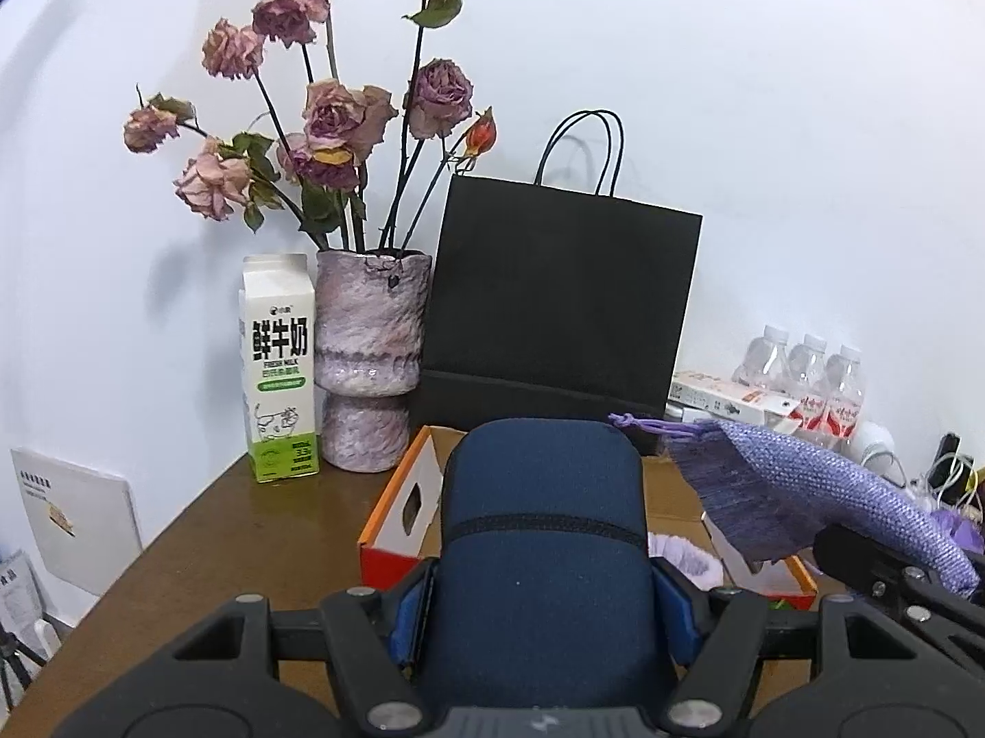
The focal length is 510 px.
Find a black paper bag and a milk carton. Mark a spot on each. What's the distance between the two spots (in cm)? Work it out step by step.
Black paper bag: at (563, 307), depth ≈ 49.0 cm
Milk carton: at (278, 369), depth ≈ 45.7 cm
Offset in the image plane ≈ 28.9 cm
Depth offset = 49.0 - 45.7 = 3.3 cm
Distance = √(offset in the image plane² + depth offset²) = √(28.9² + 3.3²) = 29.1 cm
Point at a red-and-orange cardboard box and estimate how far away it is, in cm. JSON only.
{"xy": [405, 506], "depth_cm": 40.9}
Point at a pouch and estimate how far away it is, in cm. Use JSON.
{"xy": [810, 492], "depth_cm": 16.0}
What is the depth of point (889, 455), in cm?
59.6
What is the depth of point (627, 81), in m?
0.494
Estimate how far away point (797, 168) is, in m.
0.529
